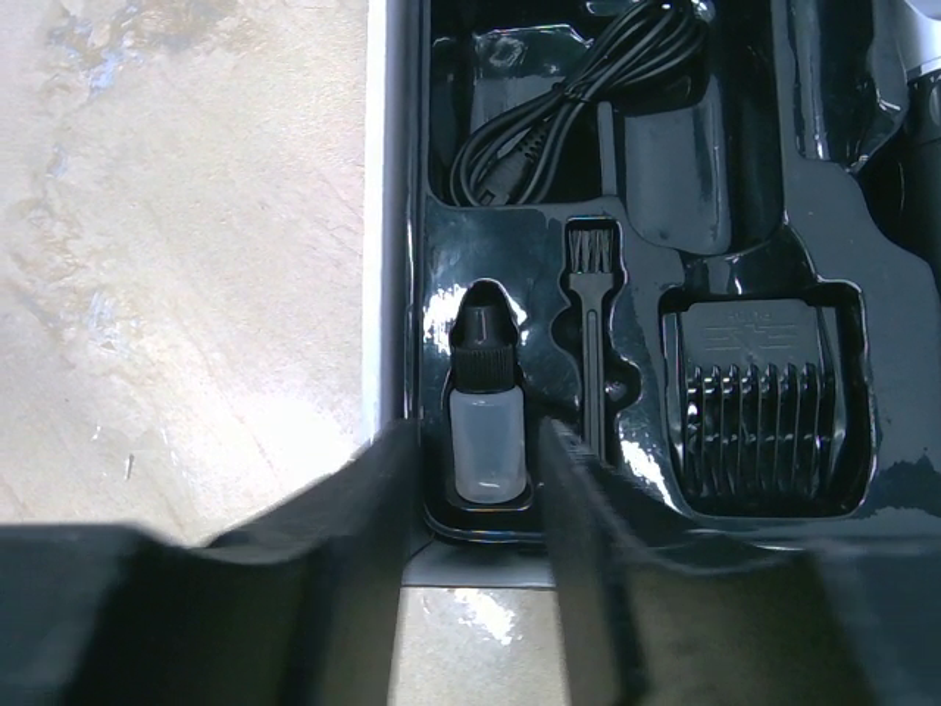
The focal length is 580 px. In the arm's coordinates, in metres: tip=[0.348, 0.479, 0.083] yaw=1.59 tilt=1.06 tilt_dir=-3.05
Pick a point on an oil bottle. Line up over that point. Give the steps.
Oil bottle: at (485, 427)
Where the gripper would land: (481, 433)
Error right in the picture ≈ 0.002 m
Error up in the picture ≈ 0.002 m
Picture right, in the arm's axes = (cos(yaw), sin(yaw)) = (cos(1.59), sin(1.59)) = (-0.019, 1.000)
Picture up, in the arm's axes = (-sin(yaw), cos(yaw)) = (-1.000, -0.019)
Move = error right × picture right + error up × picture up = 0.002 × (-0.019, 1.000) + 0.002 × (-1.000, -0.019) = (-0.002, 0.002) m
New position = tip + move = (0.348, 0.479) + (-0.002, 0.002) = (0.346, 0.481) m
Length of the move = √((-0.002)² + 0.002²) = 0.003 m
Already lined up (within 0.02 m)? 0.003 < 0.02, so yes
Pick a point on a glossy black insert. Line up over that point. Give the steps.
Glossy black insert: at (647, 281)
Where the gripper would land: (481, 433)
Error right in the picture ≈ 0.047 m
Error up in the picture ≈ 0.042 m
Picture right, in the arm's axes = (cos(yaw), sin(yaw)) = (cos(1.59), sin(1.59)) = (-0.019, 1.000)
Picture up, in the arm's axes = (-sin(yaw), cos(yaw)) = (-1.000, -0.019)
Move = error right × picture right + error up × picture up = 0.047 × (-0.019, 1.000) + 0.042 × (-1.000, -0.019) = (-0.043, 0.046) m
New position = tip + move = (0.348, 0.479) + (-0.043, 0.046) = (0.305, 0.525) m
Length of the move = √((-0.043)² + 0.046²) = 0.063 m
Already lined up (within 0.02 m)? 0.063 ≥ 0.02, so no
